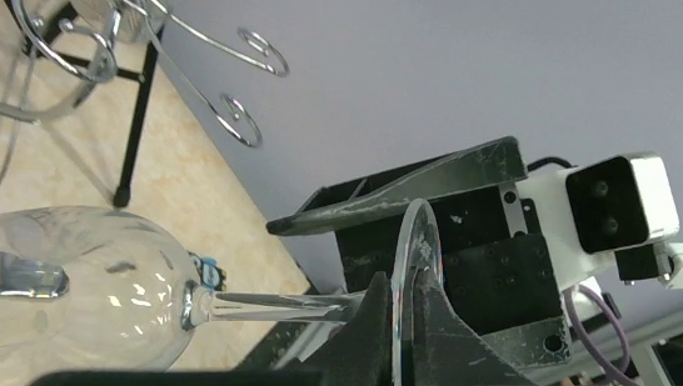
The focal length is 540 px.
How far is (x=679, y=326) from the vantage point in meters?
0.755

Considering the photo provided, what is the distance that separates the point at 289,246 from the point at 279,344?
0.198 m

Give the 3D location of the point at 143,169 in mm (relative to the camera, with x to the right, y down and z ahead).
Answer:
(-260, -31, 755)

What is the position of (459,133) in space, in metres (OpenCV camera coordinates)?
(0.183, -0.092, 0.818)

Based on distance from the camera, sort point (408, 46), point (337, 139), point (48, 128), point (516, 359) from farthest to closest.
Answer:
point (337, 139) > point (408, 46) > point (48, 128) > point (516, 359)

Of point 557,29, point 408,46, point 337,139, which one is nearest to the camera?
point 557,29

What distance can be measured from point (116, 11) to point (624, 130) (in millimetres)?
659

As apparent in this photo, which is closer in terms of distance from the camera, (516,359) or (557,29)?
(516,359)

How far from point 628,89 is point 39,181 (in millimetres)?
742

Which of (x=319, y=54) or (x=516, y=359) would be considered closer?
(x=516, y=359)

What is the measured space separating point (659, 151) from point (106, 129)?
754 mm

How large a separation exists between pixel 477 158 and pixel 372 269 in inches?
2.98

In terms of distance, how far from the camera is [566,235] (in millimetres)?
261

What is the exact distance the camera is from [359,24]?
0.831 m

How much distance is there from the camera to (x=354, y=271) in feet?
0.897

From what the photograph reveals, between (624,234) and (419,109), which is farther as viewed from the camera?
(419,109)

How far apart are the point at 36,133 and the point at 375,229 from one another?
1.754 feet

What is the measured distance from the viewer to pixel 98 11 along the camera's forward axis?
369 millimetres

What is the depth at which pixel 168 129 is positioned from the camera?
83.6 centimetres

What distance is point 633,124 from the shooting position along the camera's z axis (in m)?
0.725

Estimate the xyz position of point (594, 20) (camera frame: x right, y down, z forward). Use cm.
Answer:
(34.8, -23.8, 71.0)

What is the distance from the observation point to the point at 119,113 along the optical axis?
77.3 cm

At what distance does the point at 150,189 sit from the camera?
74.6 cm
